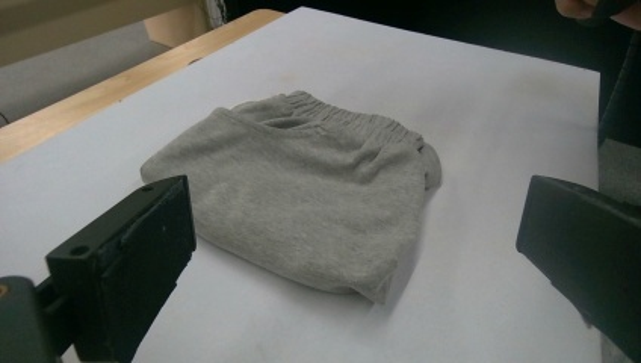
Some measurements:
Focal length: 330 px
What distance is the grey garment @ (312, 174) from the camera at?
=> approx. 0.285 metres
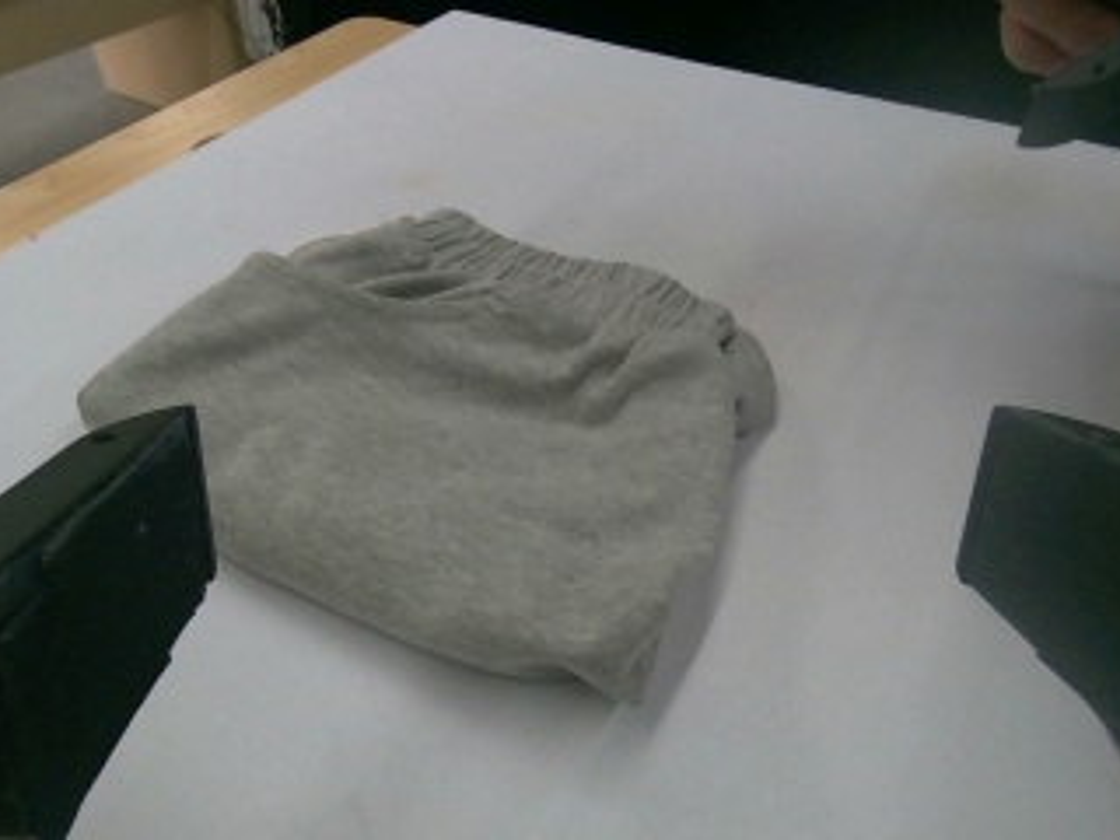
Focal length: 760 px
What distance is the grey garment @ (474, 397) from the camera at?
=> approx. 0.286 metres
